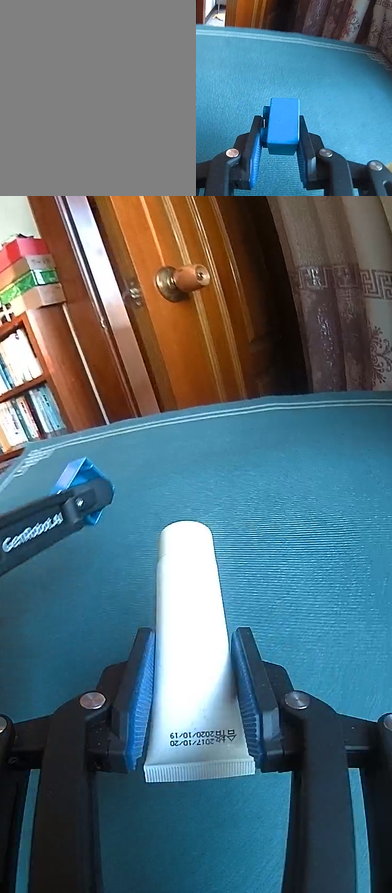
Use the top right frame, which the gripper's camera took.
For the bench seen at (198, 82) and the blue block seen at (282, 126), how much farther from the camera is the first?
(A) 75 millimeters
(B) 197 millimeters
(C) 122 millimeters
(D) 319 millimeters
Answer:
C
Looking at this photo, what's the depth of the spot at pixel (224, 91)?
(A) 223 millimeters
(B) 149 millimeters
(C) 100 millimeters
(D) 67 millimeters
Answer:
A
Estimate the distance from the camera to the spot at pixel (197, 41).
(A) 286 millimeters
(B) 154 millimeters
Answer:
A
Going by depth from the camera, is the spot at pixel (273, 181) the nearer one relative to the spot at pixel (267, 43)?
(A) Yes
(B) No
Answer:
A
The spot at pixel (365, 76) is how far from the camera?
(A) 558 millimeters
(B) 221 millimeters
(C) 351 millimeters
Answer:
C
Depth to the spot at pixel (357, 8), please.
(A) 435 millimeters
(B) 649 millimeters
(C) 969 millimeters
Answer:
A
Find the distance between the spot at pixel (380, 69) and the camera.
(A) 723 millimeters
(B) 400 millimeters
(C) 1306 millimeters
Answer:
B
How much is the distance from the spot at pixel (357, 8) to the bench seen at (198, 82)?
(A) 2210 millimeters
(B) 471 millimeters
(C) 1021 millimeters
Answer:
B
